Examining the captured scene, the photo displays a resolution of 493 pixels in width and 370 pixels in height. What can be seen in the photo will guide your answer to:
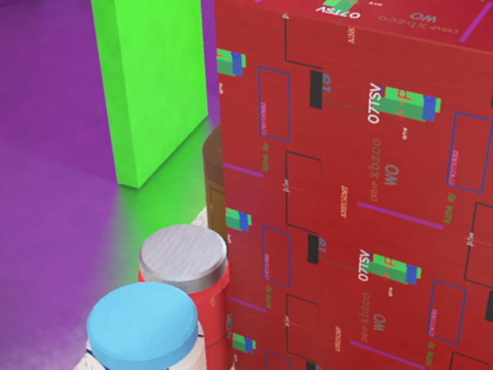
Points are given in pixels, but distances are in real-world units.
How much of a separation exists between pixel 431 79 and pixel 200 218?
0.386 metres

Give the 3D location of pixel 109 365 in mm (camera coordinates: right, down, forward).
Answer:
(-75, 99, 469)

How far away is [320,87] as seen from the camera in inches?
16.48

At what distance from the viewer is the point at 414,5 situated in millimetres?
407

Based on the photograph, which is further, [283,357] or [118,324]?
[283,357]

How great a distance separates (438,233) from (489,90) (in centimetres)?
8.7

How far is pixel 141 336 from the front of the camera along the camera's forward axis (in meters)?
0.473

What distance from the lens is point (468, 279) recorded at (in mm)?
436

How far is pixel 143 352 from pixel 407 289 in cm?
14.7

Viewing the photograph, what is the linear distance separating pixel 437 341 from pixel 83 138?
68.30 inches

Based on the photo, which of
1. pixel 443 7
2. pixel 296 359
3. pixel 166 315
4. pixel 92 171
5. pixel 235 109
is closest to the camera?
pixel 443 7

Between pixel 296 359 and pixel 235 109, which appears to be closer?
pixel 235 109

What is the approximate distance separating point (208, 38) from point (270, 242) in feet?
6.932

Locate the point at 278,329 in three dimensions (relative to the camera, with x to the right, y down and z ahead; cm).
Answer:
(2.0, 9.0, 53.1)

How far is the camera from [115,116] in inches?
72.27

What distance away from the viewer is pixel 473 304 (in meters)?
0.443

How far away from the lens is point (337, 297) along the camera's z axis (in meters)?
0.491

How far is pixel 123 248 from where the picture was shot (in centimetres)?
176.3

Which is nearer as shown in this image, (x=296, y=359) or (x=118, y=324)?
(x=118, y=324)

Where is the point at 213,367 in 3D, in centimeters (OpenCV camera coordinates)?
(-2.2, 12.3, 57.5)

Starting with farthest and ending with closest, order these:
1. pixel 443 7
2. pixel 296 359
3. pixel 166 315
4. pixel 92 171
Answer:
1. pixel 92 171
2. pixel 296 359
3. pixel 166 315
4. pixel 443 7

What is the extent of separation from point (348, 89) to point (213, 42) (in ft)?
7.068

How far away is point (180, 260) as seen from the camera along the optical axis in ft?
1.772
